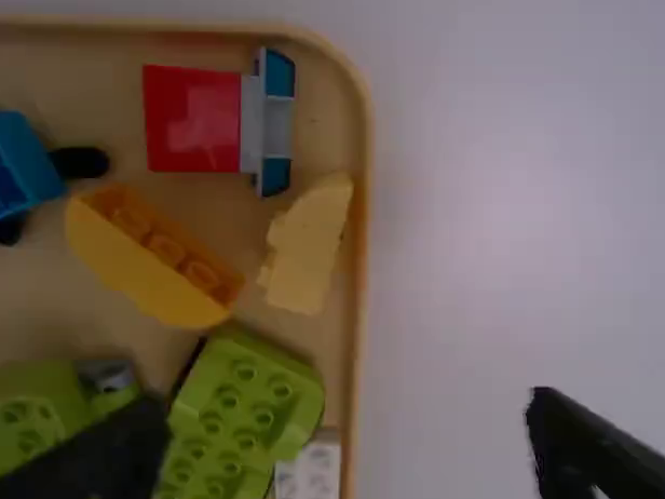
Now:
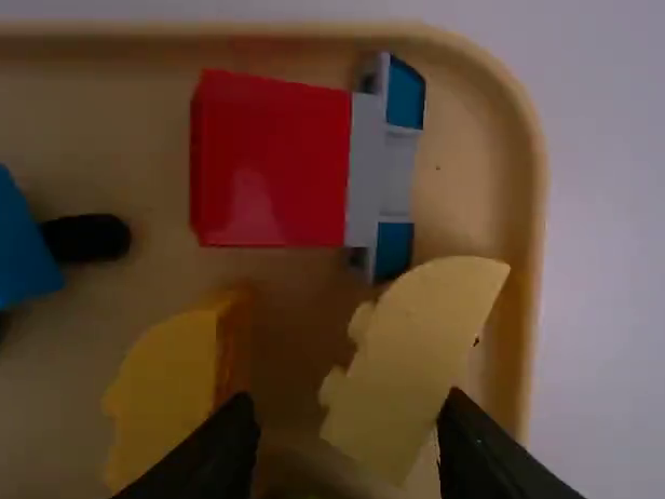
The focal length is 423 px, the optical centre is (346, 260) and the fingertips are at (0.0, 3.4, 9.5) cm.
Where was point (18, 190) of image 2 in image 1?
[32, 130]
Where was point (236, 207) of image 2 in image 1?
[172, 148]
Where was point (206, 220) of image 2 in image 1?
[154, 156]
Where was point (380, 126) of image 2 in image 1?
[261, 96]
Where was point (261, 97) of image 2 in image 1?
[181, 79]
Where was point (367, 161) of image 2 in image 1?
[253, 119]
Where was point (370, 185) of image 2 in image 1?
[256, 134]
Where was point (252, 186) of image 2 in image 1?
[180, 134]
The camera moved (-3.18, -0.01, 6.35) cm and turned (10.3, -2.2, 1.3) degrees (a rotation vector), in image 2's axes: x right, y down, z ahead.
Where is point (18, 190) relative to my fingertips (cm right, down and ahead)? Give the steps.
In image 1: (32, 130)
Lens distortion: small
Without the rotation = (32, 130) rotated by (-10.3, 2.2, -1.3) degrees = (65, 218)
Disparity in x = 65 - 18 = 47 px
Pixels from centre = 65 - 346 = -281 px
Depth = (focal length × move right - pixels from centre × move ahead) / disparity = (423 × (-3.18) - (-281) × 6.35) / 47 = (-1345.14 - (-1784.35)) / 47 = 439.21 / 47 = 9.3 cm
Right of the camera = (x - centre x) × depth / focal length = (18 - 346) × 9.3 / 423 = -7.2 cm
Down from the camera = (y - centre y) × depth / focal length = (190 - 260) × 9.3 / 423 = -1.5 cm
From the fingertips = (right, down, depth) - fingertips = (-7.2, -1.5, 9.3) - (0.0, 3.4, 9.5) = (-7.2, -4.9, -0.2) cm
Between the fingers? no
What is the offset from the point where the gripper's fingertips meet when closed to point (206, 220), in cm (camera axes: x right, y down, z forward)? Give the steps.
In image 1: (154, 156)
Lens distortion: small, but there's too little parallax to triangulate reliably
Depth by eye ≈ 8.0 cm
Right of the camera = (x - centre x) × depth / focal length = (206 - 346) × 8.0 / 423 = -2.6 cm
Down from the camera = (y - centre y) × depth / focal length = (220 - 260) × 8.0 / 423 = -0.8 cm
From the fingertips = (right, down, depth) - fingertips = (-2.6, -0.8, 8.0) - (0.0, 3.4, 9.5) = (-2.6, -4.2, -1.5) cm
Between the fingers? no
